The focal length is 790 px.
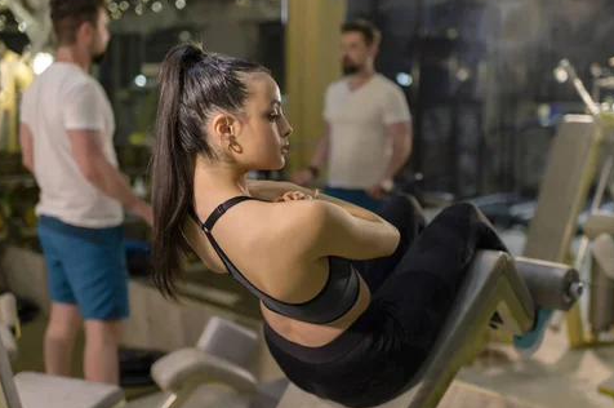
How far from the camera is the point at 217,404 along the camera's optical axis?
3.14 meters

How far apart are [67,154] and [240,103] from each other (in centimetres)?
134

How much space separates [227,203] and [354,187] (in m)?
1.86

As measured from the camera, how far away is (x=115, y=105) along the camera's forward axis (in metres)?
4.62

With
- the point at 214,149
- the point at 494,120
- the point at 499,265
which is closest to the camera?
the point at 214,149

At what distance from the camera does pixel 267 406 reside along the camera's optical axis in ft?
8.68

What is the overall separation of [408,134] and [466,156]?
99 centimetres

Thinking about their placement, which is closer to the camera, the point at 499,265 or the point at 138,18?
the point at 499,265

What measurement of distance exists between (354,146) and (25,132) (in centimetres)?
130

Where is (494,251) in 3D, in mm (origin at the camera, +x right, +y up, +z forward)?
(449, -113, 1871)

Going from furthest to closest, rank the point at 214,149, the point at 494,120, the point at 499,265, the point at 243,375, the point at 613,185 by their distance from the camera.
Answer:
the point at 494,120
the point at 613,185
the point at 243,375
the point at 499,265
the point at 214,149

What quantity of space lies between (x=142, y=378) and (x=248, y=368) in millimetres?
547

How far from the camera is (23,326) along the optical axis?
402 cm

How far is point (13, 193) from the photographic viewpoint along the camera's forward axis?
4465 millimetres

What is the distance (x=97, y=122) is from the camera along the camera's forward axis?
8.40 ft

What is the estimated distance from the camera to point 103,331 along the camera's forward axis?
267 centimetres

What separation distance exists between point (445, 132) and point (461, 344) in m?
2.54

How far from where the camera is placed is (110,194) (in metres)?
2.57

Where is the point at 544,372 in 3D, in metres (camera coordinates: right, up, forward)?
(0.97, -0.68, 3.17)

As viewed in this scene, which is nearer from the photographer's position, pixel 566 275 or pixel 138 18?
pixel 566 275

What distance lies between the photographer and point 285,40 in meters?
4.60

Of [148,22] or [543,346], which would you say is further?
[148,22]

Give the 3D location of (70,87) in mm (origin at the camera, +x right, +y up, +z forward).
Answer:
(-760, 375, 2553)
